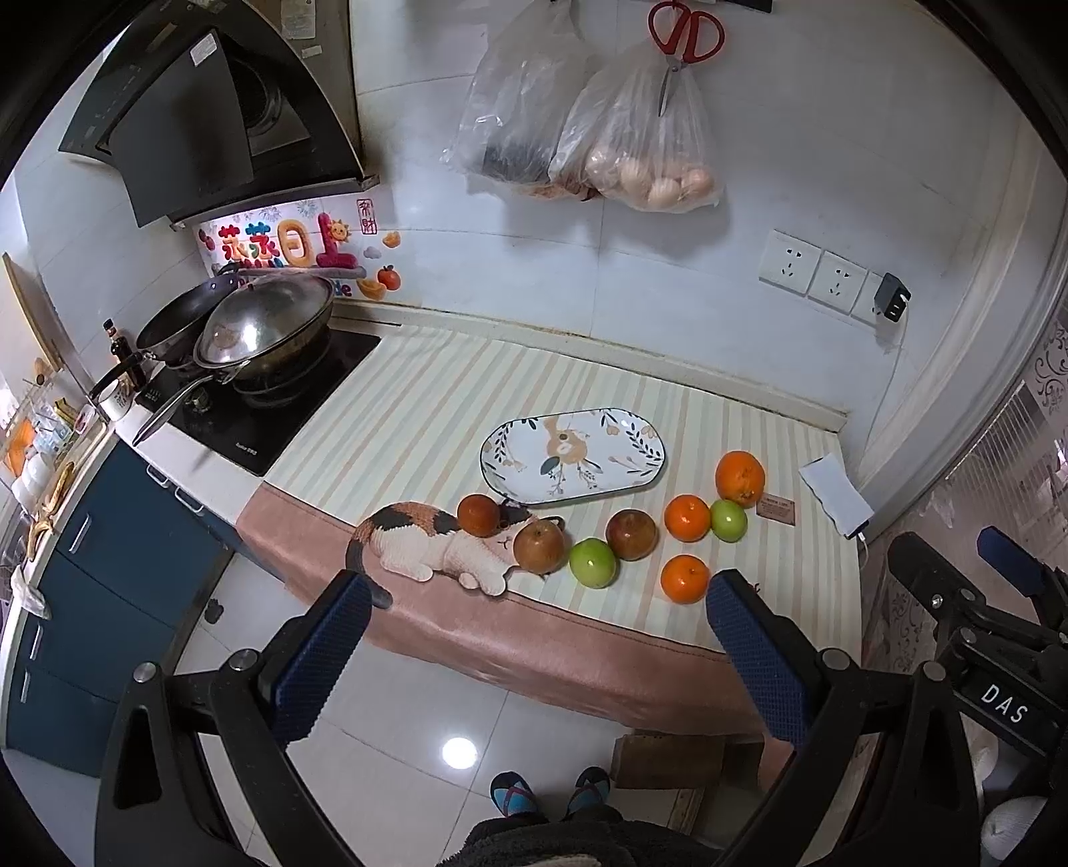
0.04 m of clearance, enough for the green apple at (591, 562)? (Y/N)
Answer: N
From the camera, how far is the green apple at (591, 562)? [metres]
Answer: 0.472 m, roughly.
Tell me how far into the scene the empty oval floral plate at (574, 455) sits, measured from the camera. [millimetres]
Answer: It's 623 mm away.
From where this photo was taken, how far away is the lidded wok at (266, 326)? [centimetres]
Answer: 58.4 cm.
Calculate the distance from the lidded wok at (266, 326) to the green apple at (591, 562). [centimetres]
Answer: I'd say 65.6 cm.
